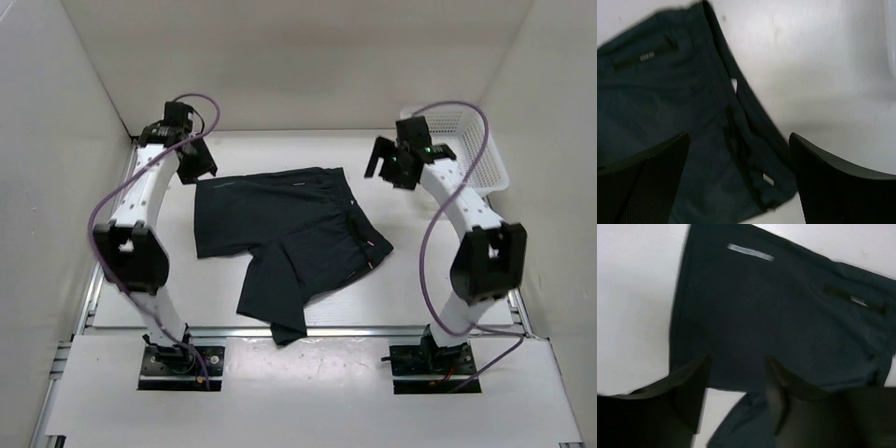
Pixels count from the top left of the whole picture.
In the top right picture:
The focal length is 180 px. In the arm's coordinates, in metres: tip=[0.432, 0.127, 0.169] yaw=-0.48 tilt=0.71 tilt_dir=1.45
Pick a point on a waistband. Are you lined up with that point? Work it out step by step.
Waistband: pixel (737, 140)
Going straight down, the gripper lands at: (771, 103)
Error right in the picture ≈ -0.055 m
Error up in the picture ≈ -0.066 m
Picture right, in the arm's axes = (cos(yaw), sin(yaw)) = (cos(-0.48), sin(-0.48)) = (0.887, -0.462)
Picture up, in the arm's axes = (-sin(yaw), cos(yaw)) = (0.462, 0.887)
Move = error right · picture right + error up · picture up = -0.055 · (0.887, -0.462) + (-0.066) · (0.462, 0.887) = (-0.079, -0.033) m
Target = tip + move = (0.432, 0.127) + (-0.079, -0.033) = (0.353, 0.094) m
Length of the move = √((-0.079)² + (-0.033)²) = 0.086 m
Lined up (within 0.02 m)? 0.086 ≥ 0.02, so no
